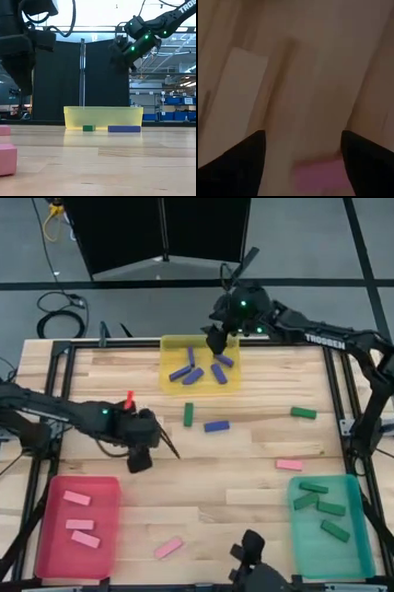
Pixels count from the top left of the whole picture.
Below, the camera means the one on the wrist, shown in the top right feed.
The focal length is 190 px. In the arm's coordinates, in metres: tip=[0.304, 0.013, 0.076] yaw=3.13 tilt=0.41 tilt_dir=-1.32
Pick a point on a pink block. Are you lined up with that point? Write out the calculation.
Pink block: at (318, 173)
Going straight down, the gripper lands at: (307, 130)
Offset right in the image ≈ 0.012 m
Offset up in the image ≈ -0.045 m
Image right, in the arm's axes = (cos(yaw), sin(yaw)) = (cos(3.13), sin(3.13)) = (-1.000, 0.012)
Image up, in the arm's axes = (-sin(yaw), cos(yaw)) = (-0.012, -1.000)
Move = offset right * image right + offset up * image up = 0.012 * (-1.000, 0.012) + (-0.045) * (-0.012, -1.000) = (-0.011, 0.045) m
New position = tip + move = (0.304, 0.013) + (-0.011, 0.045) = (0.293, 0.058) m
Distance to move = sqrt((-0.011)^2 + 0.045^2) = 0.046 m
Lined up (within 0.02 m)? 0.046 >= 0.02, so no
